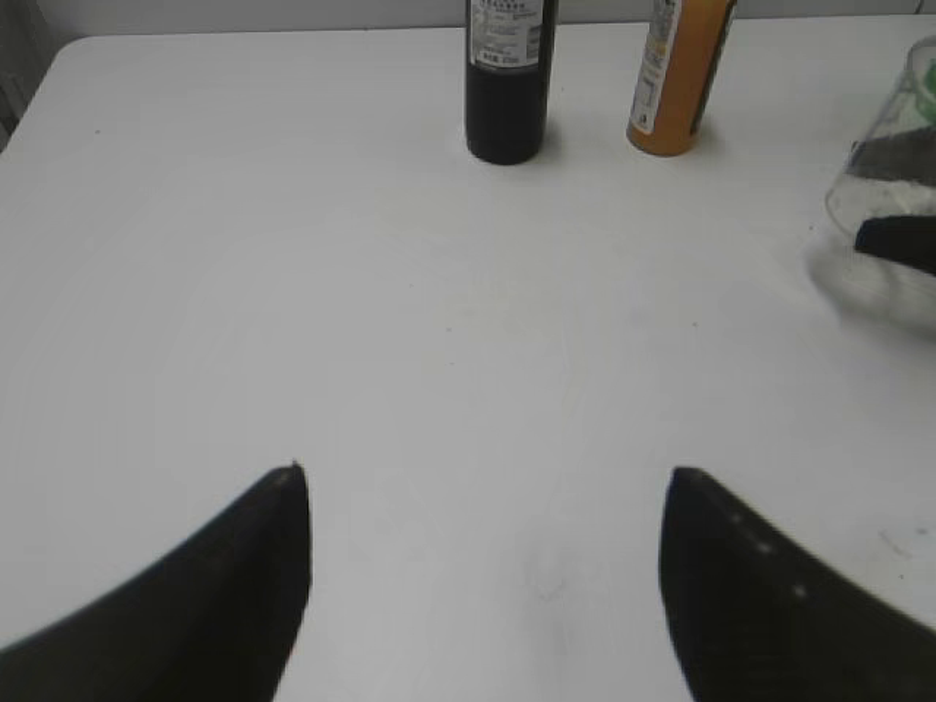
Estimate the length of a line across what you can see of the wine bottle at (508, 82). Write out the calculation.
Real span ~ 5.6 cm
Edge pixels: (465, 82), (549, 83)
Apparent span = sqrt((549 - 465)**2 + (83 - 82)**2) = 84 px
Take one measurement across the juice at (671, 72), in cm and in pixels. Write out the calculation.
Real span ~ 4.9 cm
Edge pixels: (641, 66), (712, 81)
Apparent span = sqrt((712 - 641)**2 + (81 - 66)**2) = 73 px
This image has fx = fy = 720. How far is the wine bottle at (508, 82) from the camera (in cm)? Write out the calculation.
Depth = focal length * real span / apparent span = 720 * 5.6 / 84 = 48.0 cm
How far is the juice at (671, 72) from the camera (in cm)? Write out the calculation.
Depth = focal length * real span / apparent span = 720 * 4.9 / 73 = 48.3 cm
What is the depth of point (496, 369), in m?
0.39
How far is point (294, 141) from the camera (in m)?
0.54
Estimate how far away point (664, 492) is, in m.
0.35
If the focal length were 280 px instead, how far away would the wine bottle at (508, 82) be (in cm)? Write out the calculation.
Depth = focal length * real span / apparent span = 280 * 5.6 / 84 = 18.7 cm
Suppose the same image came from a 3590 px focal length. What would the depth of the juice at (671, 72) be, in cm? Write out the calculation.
Depth = focal length * real span / apparent span = 3590 * 4.9 / 73 = 241.0 cm
